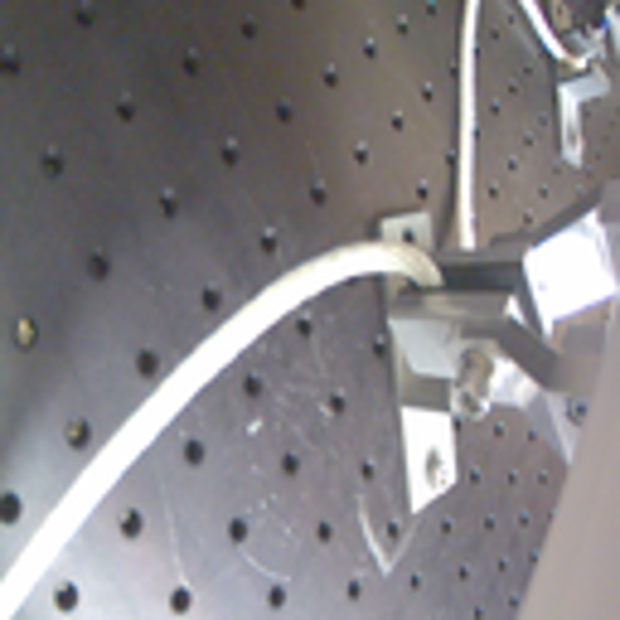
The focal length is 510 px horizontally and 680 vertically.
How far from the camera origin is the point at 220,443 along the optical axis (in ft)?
0.477

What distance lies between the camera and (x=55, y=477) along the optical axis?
117 mm

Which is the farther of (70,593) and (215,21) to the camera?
(215,21)

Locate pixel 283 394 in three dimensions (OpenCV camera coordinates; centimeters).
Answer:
(-0.7, 2.0, 15.9)

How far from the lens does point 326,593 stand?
16.6 cm

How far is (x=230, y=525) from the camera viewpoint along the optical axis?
5.94 inches

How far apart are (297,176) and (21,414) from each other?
100 mm

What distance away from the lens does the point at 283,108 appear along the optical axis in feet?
0.543

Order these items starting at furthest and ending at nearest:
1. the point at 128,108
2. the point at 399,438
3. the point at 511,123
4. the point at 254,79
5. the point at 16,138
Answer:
the point at 511,123, the point at 399,438, the point at 254,79, the point at 128,108, the point at 16,138

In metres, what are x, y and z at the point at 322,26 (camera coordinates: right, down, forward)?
(0.006, -0.077, 0.174)

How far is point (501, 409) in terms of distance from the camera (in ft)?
0.753

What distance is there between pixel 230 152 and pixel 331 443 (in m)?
0.079

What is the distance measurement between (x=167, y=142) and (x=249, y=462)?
75 millimetres

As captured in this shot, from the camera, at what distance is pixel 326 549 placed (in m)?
0.167

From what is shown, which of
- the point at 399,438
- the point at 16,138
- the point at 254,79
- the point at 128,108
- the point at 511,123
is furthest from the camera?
the point at 511,123

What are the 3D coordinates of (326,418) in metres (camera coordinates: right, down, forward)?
(0.007, 0.028, 0.168)

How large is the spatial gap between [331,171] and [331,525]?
0.091m

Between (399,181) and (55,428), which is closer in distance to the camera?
(55,428)

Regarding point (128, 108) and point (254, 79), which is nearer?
point (128, 108)

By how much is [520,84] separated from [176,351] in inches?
8.60

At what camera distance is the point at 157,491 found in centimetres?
13.3

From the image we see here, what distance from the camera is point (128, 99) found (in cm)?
13.3

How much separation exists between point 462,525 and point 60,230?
182 millimetres
